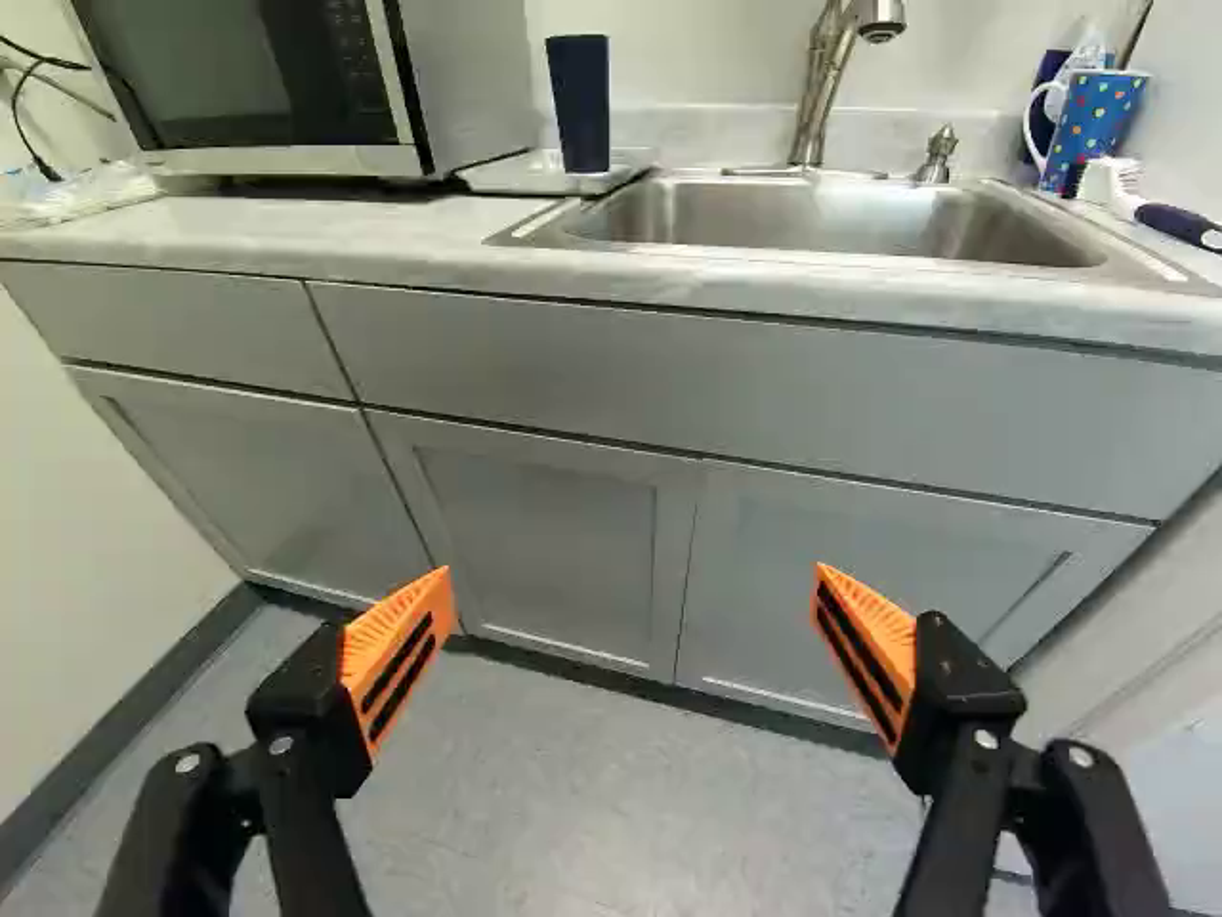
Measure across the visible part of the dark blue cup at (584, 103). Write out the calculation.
Real span ≈ 7.7 cm
Edge pixels: (555, 104), (609, 103)
Span in pixels = √((609 - 555)² + (104 - 103)²) = 54 px
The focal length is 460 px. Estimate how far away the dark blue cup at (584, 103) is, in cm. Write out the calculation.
Depth = focal length × real span / span in pixels = 460 × 7.7 / 54 = 65.6 cm
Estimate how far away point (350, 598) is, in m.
1.034
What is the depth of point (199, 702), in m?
0.948
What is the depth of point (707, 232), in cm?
78.8
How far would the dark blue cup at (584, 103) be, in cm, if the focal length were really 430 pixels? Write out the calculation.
Depth = focal length × real span / span in pixels = 430 × 7.7 / 54 = 61.3 cm
